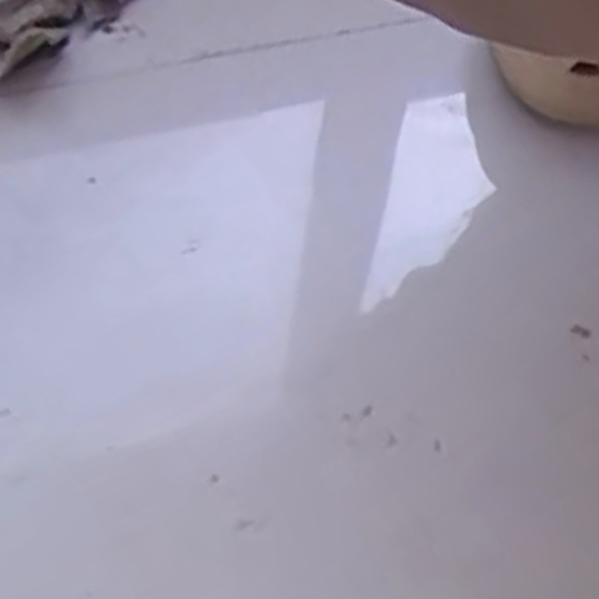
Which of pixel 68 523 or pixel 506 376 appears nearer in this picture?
pixel 68 523

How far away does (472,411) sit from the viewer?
1.373 ft

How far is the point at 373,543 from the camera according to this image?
39.1 cm

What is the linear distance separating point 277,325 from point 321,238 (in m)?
0.05

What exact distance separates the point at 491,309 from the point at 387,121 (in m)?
0.11

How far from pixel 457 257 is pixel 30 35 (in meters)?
0.21

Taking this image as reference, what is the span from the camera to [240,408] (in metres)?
0.41

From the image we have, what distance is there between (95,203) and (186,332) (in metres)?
0.07

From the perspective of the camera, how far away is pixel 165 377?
41.7 centimetres

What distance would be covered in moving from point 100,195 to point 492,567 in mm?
220

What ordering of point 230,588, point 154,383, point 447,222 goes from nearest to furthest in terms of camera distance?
point 230,588, point 154,383, point 447,222

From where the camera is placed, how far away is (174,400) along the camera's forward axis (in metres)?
0.41

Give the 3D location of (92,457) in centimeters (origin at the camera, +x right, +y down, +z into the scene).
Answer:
(-7.7, 5.9, 39.5)

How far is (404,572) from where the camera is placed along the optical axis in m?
0.39

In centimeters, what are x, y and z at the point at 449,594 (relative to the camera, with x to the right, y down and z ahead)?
(5.3, 10.3, 38.5)

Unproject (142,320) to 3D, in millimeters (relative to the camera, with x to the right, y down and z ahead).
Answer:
(-63, 8, 427)

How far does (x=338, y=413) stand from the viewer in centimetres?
41.4

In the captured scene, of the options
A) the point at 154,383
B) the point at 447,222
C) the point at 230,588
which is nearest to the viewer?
the point at 230,588

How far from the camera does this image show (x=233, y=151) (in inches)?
19.09

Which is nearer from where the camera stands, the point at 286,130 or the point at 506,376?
the point at 506,376

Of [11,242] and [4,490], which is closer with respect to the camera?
[4,490]

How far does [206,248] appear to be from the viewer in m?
0.45
